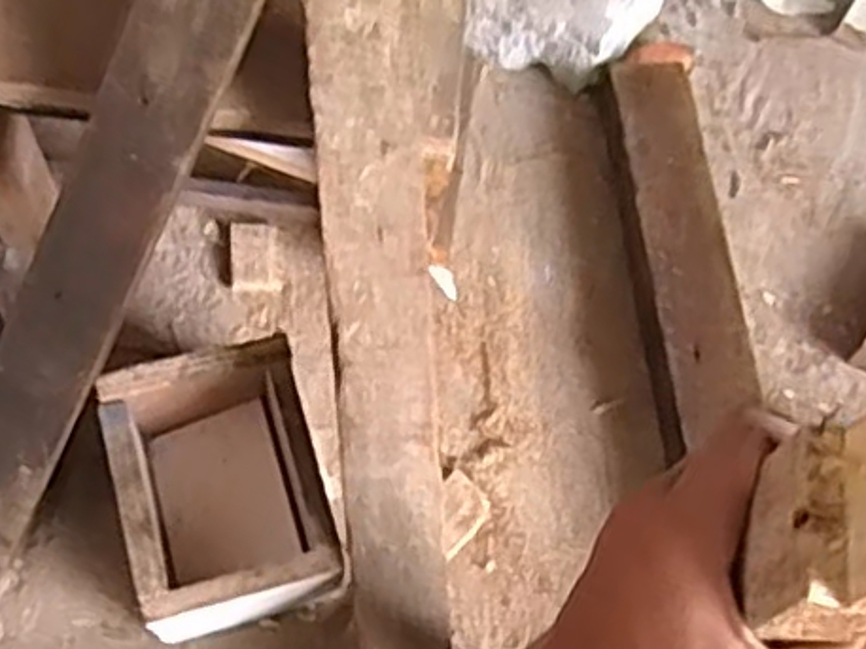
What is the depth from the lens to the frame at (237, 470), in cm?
73.6
